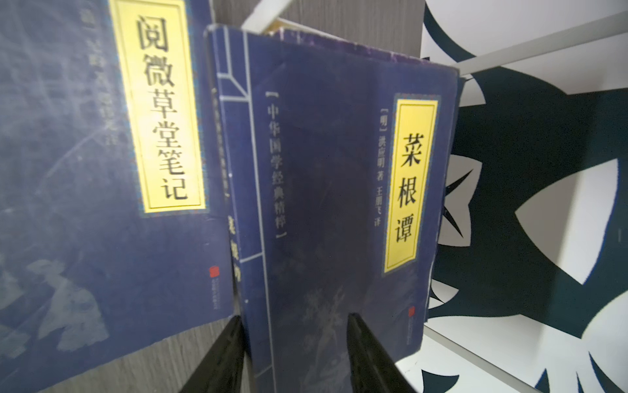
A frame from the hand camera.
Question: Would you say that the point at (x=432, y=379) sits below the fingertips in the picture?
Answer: Yes.

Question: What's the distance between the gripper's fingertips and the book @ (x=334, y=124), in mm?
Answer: About 83 mm.

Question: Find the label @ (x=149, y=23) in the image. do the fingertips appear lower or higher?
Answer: Lower.

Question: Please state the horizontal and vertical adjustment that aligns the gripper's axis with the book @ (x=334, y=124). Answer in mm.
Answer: 17 mm right and 71 mm up.

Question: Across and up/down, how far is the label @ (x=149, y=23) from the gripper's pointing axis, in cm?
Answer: 6 cm left and 11 cm up.

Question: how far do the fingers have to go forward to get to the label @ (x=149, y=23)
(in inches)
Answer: About 2 in.

